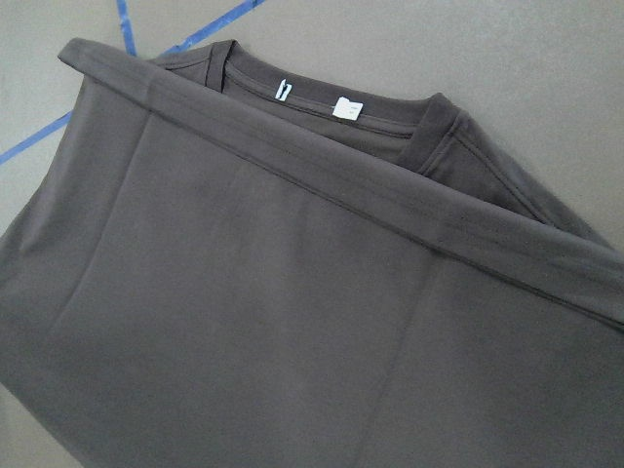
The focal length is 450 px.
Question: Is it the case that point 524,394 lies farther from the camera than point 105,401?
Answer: No

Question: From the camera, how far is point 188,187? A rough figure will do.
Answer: About 348 mm

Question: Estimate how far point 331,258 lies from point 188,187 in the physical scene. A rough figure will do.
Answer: About 131 mm

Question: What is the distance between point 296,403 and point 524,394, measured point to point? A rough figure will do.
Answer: About 134 mm

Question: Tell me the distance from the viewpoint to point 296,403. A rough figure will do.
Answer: About 288 mm

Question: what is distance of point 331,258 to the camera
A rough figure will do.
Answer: About 296 mm

